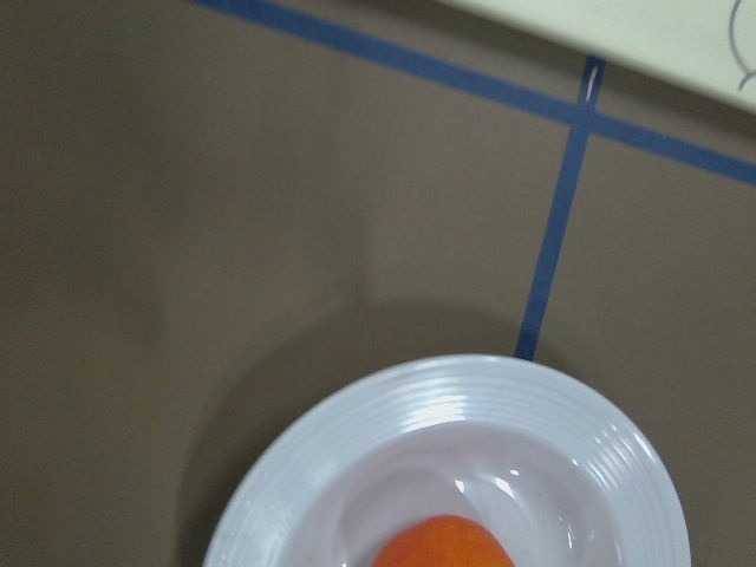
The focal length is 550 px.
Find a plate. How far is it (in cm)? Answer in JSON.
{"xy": [500, 442], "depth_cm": 23.9}
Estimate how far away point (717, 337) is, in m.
0.286
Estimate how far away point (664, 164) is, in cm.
27.3
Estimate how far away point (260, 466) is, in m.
0.211
